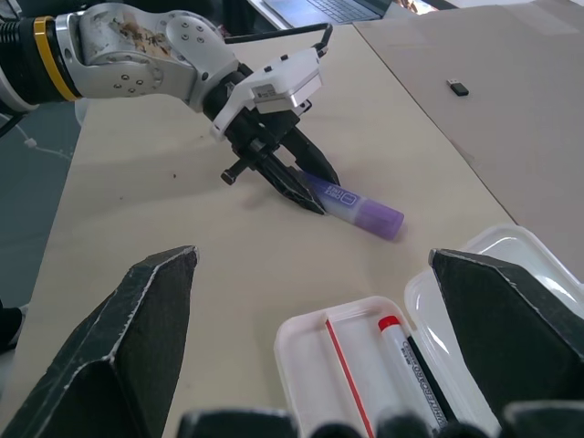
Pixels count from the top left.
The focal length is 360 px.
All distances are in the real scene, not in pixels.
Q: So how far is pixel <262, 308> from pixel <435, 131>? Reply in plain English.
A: A string stretched from pixel <262, 308> to pixel <435, 131> would measure 27.2 cm.
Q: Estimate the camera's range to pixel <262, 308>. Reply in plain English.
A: From the lens, pixel <262, 308> is about 25.4 cm away.
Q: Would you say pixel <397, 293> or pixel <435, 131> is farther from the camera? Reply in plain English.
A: From the camera's viewpoint, the farther of pixel <397, 293> and pixel <435, 131> is pixel <435, 131>.
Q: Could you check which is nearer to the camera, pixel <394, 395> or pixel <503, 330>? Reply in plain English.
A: Comparing pixel <394, 395> with pixel <503, 330>, the nearer to the camera is pixel <503, 330>.
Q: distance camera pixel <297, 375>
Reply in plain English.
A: The range from the camera to pixel <297, 375> is 22.5 cm.
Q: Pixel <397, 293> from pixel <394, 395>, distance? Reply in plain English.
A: Pixel <394, 395> lies at a distance from pixel <397, 293> of about 7.1 cm.
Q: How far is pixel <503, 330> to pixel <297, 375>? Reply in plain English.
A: Between pixel <503, 330> and pixel <297, 375>, the distance is 17.4 cm.
